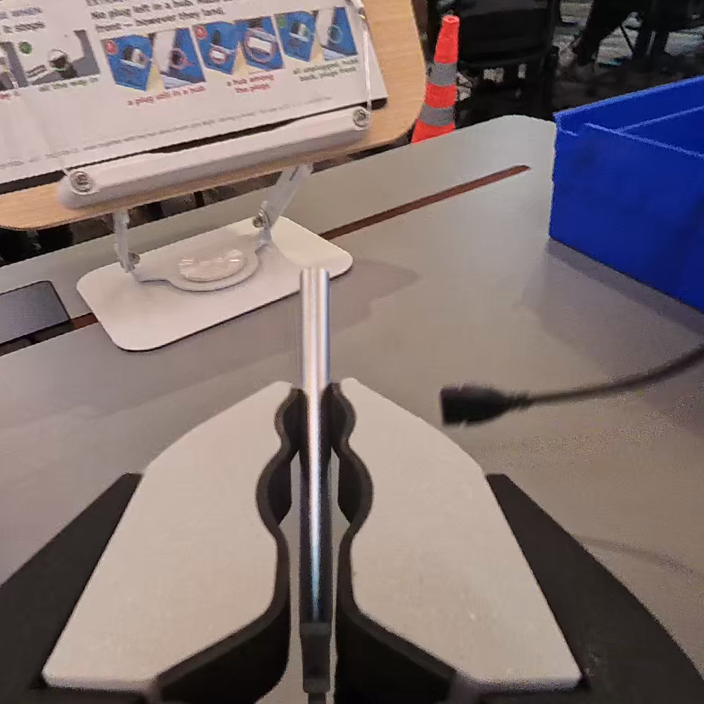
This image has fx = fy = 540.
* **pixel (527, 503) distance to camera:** 8.8 centimetres
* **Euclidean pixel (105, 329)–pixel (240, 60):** 22.1 centimetres
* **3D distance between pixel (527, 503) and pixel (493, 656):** 3.1 centimetres
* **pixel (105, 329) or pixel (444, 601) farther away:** pixel (105, 329)
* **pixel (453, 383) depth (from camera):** 36.4 centimetres
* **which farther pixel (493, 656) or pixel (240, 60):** pixel (240, 60)
